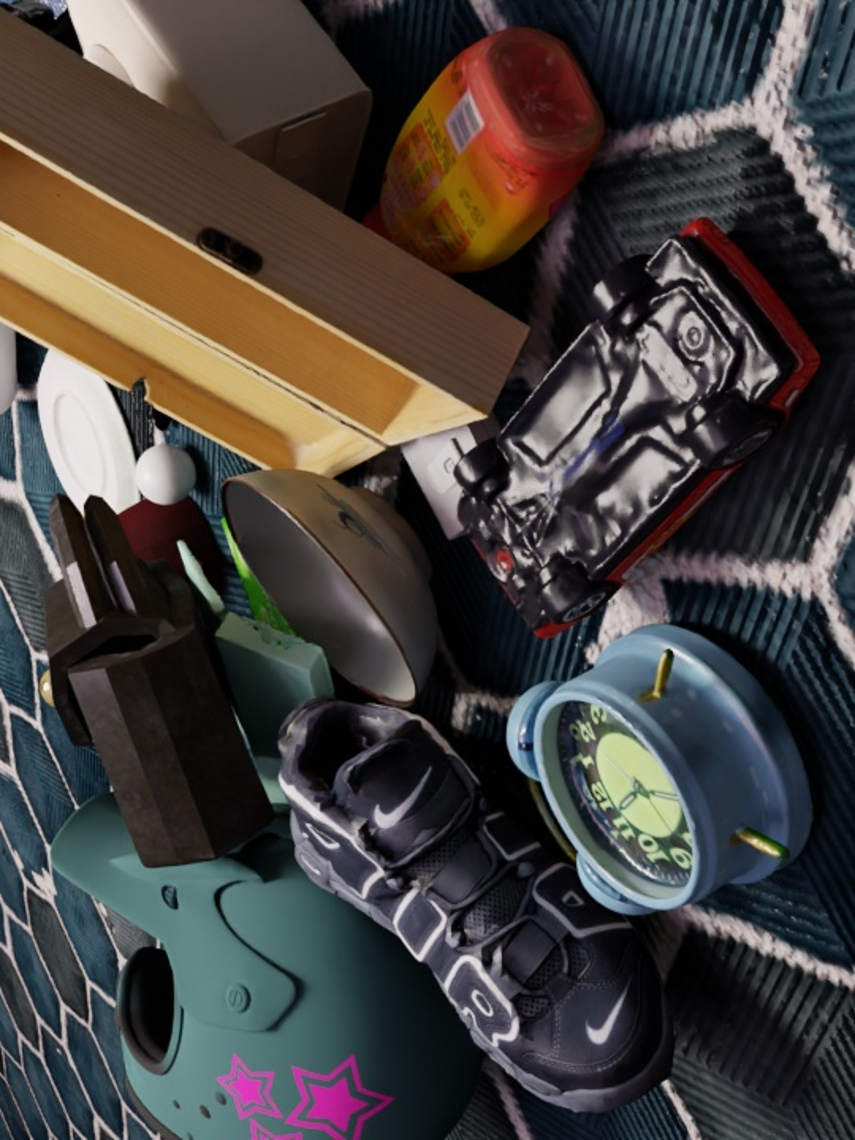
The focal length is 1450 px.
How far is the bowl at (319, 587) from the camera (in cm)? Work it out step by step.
Opposite edges: (245, 472), (415, 701)
Actual size ~ 15.0 cm
Apparent size = sqrt((415 - 245)**2 + (701 - 472)**2) = 285 px
Distance from the camera = focal length * actual size / apparent size = 1450 * 15.0 / 285 = 76.3 cm
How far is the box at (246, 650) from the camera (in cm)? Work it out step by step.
Opposite edges: (180, 541), (268, 789)
Actual size ~ 16.2 cm
Apparent size = sqrt((268 - 180)**2 + (789 - 541)**2) = 263 px
Distance from the camera = focal length * actual size / apparent size = 1450 * 16.2 / 263 = 89.3 cm
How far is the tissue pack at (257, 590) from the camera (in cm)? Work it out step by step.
Opposite edges: (219, 518), (291, 636)
Actual size ~ 8.3 cm
Apparent size = sqrt((291 - 219)**2 + (636 - 518)**2) = 138 px
Distance from the camera = focal length * actual size / apparent size = 1450 * 8.3 / 138 = 87.2 cm
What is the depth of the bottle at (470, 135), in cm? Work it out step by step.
Opposite edges: (565, 43), (414, 256)
Actual size ~ 10.8 cm
Apparent size = sqrt((565 - 414)**2 + (256 - 43)**2) = 261 px
Distance from the camera = focal length * actual size / apparent size = 1450 * 10.8 / 261 = 60.0 cm
